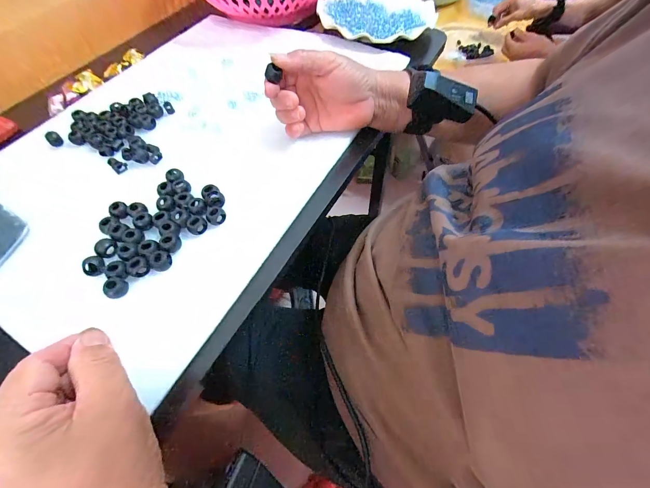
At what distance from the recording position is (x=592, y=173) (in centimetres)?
14.7

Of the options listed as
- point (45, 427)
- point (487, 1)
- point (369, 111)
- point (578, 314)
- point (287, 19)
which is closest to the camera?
point (578, 314)

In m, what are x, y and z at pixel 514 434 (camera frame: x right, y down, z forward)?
(0.088, 0.088, 0.136)

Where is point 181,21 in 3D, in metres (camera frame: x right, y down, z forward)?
(-0.324, -0.504, 0.664)

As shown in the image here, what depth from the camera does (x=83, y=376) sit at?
0.532ft

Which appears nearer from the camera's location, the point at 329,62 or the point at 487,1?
the point at 329,62

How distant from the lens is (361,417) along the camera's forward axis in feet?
0.878

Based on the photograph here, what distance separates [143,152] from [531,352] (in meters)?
0.383

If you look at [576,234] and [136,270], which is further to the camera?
[136,270]

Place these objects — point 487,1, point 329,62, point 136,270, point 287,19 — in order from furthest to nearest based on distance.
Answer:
1. point 487,1
2. point 287,19
3. point 329,62
4. point 136,270

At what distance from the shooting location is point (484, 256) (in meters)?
0.155

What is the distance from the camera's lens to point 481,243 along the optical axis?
15.9cm

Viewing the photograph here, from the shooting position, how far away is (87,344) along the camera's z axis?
17.9 centimetres

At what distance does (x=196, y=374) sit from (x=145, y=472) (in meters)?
0.081

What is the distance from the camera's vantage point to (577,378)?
0.112 m

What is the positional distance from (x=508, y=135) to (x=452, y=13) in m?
1.123

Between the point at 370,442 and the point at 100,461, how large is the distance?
0.645ft

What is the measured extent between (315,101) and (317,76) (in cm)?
2.6

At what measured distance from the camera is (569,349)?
11.4cm

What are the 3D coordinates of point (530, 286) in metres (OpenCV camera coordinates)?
(0.093, 0.019, 0.132)

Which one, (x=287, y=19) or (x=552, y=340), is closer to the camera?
(x=552, y=340)

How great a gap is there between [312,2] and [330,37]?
0.092 meters

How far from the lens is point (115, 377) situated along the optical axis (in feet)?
0.544
